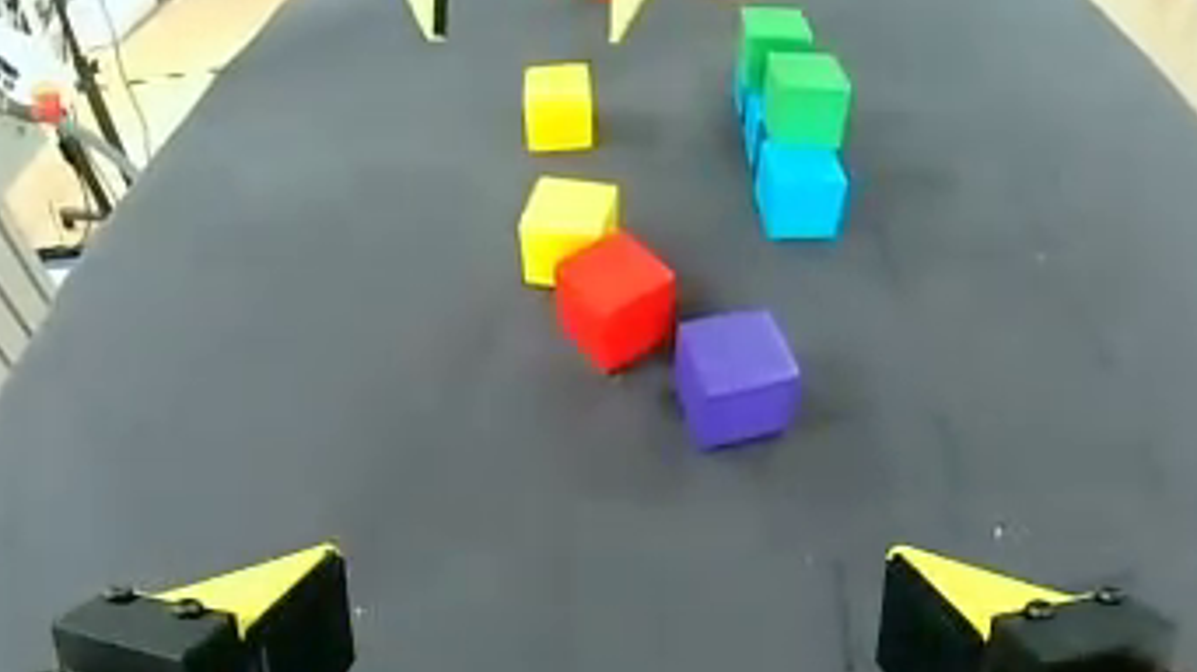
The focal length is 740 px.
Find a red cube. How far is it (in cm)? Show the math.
Position in the image: (614, 288)
Edge pixels: (588, 246), (646, 354)
Size in pixels = √((646 − 588)² + (354 − 246)²) = 123 px
Physical size ≈ 4.1 cm
Distance = focal length × physical size / size in pixels = 740 × 4.1 / 123 = 24.7 cm
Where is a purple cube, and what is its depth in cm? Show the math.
Position in the image: (733, 362)
Edge pixels: (723, 316), (751, 439)
Size in pixels = √((751 − 723)² + (439 − 316)²) = 126 px
Physical size ≈ 3.9 cm
Distance = focal length × physical size / size in pixels = 740 × 3.9 / 126 = 22.9 cm
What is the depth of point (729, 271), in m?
0.289
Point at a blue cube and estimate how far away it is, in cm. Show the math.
Position in the image: (803, 187)
Edge pixels: (757, 190), (848, 190)
Size in pixels = 848 − 757 = 91 px
Physical size ≈ 3.7 cm
Distance = focal length × physical size / size in pixels = 740 × 3.7 / 91 = 30.1 cm
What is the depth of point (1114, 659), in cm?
6.0
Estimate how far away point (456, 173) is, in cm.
33.3
